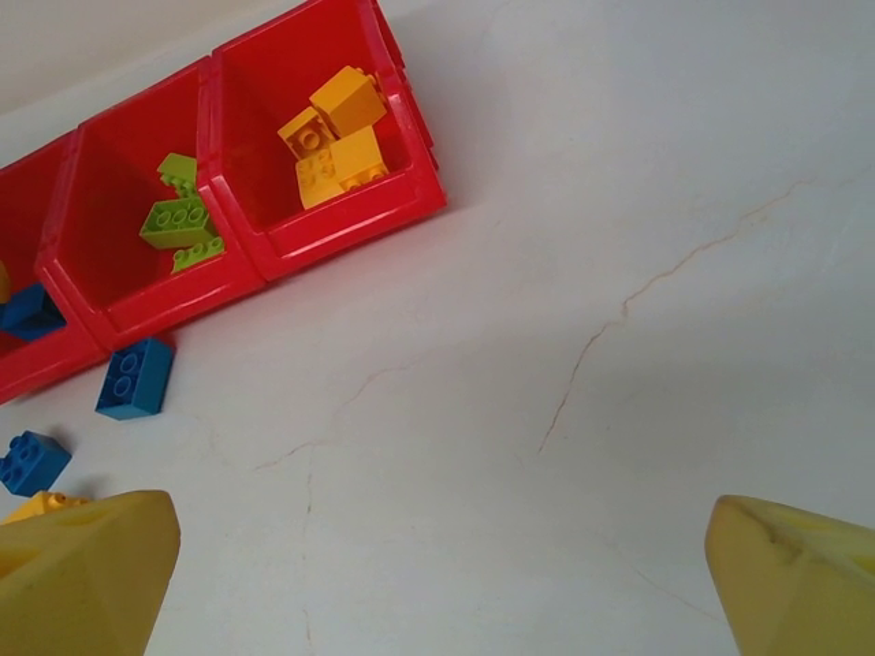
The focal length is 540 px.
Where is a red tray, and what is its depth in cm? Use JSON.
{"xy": [265, 74], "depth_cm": 38.7}
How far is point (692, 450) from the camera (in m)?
0.229
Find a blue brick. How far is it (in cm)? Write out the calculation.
Pixel: (138, 375)
Endpoints: (125, 419), (149, 339)
Apparent size = √((149 - 125)² + (419 - 339)²) = 84 px
Real size ≈ 5.2 cm
Distance = focal length × real size / apparent size = 540 × 5.2 / 84 = 33.4 cm
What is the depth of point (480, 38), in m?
0.409
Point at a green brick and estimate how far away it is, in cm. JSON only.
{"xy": [178, 224], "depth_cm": 38.9}
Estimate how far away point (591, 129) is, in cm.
33.0
